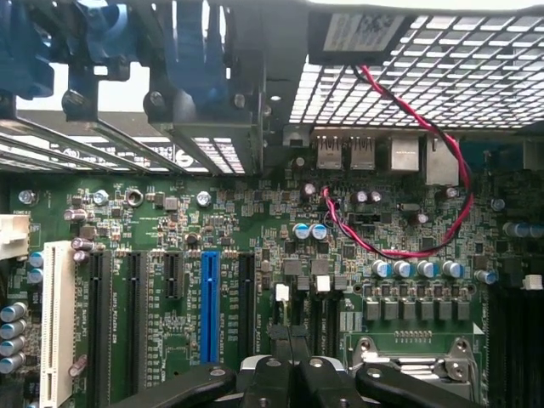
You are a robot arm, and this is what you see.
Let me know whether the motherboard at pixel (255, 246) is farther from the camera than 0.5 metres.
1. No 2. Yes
1.
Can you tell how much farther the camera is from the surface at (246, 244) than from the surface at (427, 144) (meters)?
0.027 metres
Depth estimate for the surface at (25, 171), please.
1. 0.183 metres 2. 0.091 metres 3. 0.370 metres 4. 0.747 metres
1.
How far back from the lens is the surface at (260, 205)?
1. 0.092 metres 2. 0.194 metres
2.
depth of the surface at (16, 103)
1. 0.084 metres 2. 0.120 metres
1.
